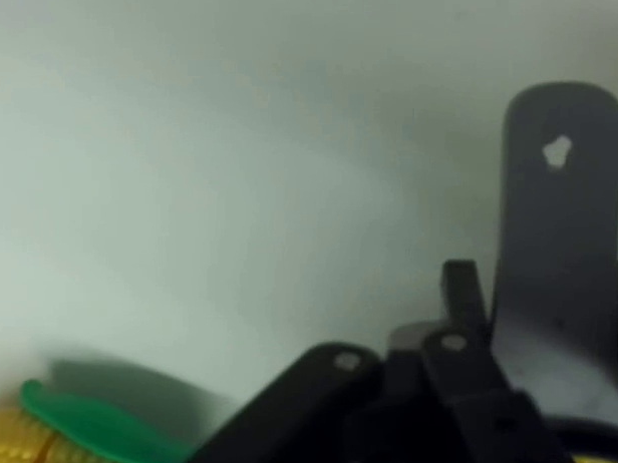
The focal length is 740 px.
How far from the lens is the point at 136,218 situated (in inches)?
9.07

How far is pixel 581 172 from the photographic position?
149mm

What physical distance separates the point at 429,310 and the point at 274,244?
0.052m

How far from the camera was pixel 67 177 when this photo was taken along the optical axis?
0.755 feet

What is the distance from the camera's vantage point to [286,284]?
0.752ft

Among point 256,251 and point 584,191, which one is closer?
point 584,191

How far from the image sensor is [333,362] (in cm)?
11.8

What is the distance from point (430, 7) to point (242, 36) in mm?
55

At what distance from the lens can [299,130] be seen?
219 millimetres

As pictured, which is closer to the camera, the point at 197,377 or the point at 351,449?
the point at 351,449

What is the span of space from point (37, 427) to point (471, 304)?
0.460ft

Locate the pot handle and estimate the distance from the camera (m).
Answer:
(560,233), 0.148 m

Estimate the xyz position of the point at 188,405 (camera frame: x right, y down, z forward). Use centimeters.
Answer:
(-3.8, 5.5, 24.2)

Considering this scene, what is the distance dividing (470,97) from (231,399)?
0.395 ft

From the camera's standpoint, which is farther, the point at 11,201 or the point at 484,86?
the point at 11,201

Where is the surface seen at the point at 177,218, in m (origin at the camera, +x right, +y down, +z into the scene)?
(-0.039, -0.004, 0.229)

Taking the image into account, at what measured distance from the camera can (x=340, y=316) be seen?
229 millimetres

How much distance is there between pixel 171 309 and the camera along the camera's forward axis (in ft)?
0.772
